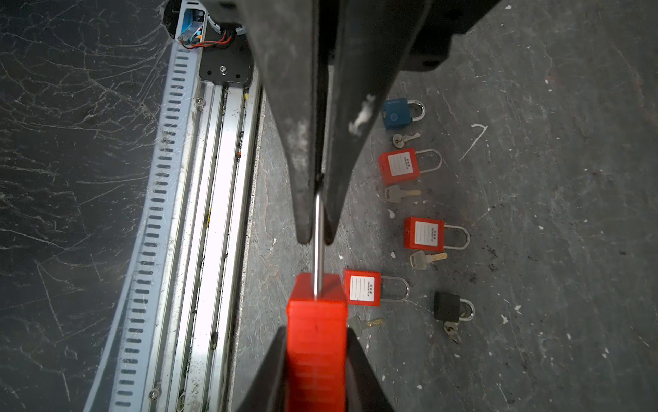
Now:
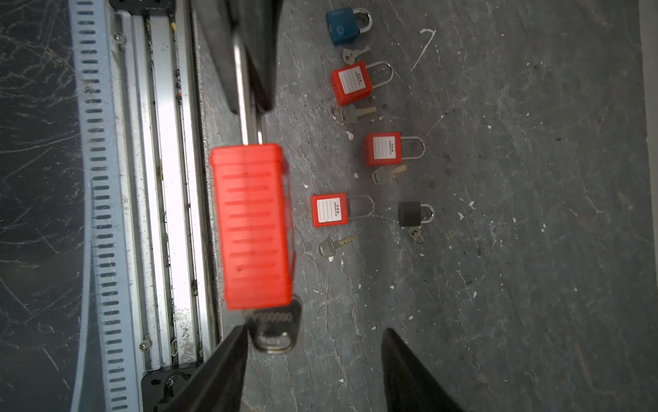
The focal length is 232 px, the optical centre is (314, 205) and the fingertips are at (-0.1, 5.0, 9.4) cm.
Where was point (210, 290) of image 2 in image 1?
[228, 347]
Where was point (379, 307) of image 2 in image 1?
[403, 407]
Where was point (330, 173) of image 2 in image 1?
[367, 248]
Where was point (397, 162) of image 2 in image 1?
[438, 250]
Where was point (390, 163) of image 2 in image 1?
[430, 250]
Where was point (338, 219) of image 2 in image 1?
[370, 299]
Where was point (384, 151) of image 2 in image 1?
[425, 237]
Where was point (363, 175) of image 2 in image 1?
[400, 256]
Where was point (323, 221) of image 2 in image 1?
[354, 299]
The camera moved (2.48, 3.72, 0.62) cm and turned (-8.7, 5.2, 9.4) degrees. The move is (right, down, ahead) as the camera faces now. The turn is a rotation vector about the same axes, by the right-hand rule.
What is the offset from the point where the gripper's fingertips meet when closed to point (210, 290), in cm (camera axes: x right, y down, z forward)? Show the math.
Match in image 1: (228, 347)
Lens distortion: small, but non-square pixels can throw off triangulation
Estimated depth ≈ 30.6 cm
Right of the camera ≈ -13.6 cm
Down from the camera ≈ 10.6 cm
From the fingertips = (right, down, depth) - fingertips = (-13.6, 10.6, 30.6) - (-0.1, 5.0, 9.4) = (-13.5, 5.6, 21.2) cm
Between the fingers? no
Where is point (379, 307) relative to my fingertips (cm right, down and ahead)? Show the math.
Match in image 1: (403, 407)
Lens distortion: small, but non-square pixels can throw off triangulation
Estimated depth ≈ 32.6 cm
Right of the camera ≈ 9.1 cm
Down from the camera ≈ 13.4 cm
From the fingertips = (right, down, depth) - fingertips = (9.1, 13.4, 32.6) - (-0.1, 5.0, 9.4) = (9.2, 8.4, 23.2) cm
Between the fingers? no
